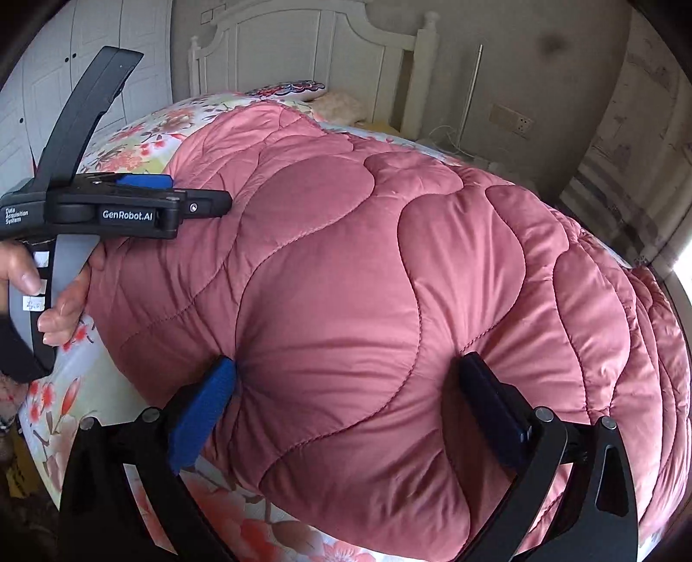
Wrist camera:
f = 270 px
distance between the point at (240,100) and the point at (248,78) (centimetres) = 104.2
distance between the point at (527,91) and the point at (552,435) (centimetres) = 111.0
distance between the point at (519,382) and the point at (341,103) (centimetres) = 108.7
